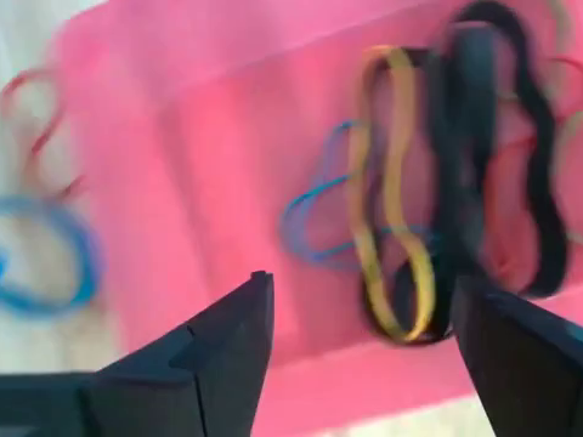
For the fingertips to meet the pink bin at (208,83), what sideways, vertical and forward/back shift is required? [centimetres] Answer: Left 7.9 cm; up 5.0 cm; forward 13.8 cm.
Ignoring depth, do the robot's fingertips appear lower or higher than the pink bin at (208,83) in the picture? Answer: Lower.
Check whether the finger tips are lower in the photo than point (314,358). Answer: No.
